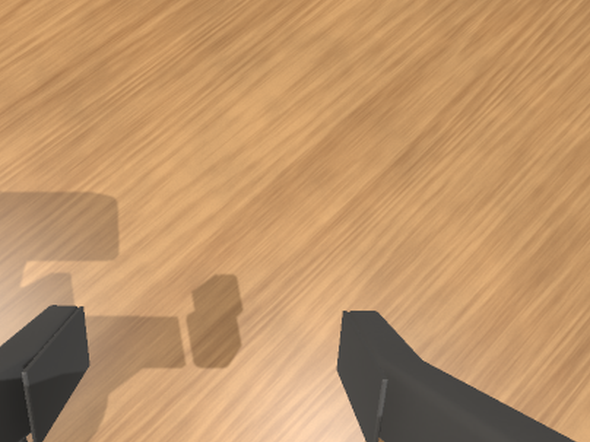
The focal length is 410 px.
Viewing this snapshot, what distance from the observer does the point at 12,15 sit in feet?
0.786

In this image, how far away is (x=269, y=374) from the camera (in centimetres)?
20.7

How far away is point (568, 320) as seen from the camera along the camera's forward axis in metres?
0.253

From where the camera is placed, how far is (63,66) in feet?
0.775

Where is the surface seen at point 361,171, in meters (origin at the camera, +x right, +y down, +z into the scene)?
(0.036, -0.028, 0.255)

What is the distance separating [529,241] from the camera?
0.263 metres

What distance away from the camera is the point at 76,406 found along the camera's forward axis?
181 millimetres

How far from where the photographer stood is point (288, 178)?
0.800 ft

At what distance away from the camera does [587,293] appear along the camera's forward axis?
260 millimetres

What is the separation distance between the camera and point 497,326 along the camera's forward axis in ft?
0.796
